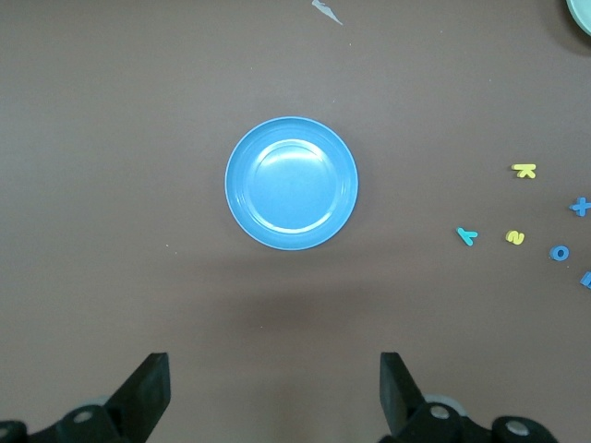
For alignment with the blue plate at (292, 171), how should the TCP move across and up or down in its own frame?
Needs 0 millimetres to the right and 111 millimetres up to point at the blue plate at (292, 171).
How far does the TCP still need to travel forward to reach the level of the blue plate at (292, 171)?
Approx. 392 millimetres.
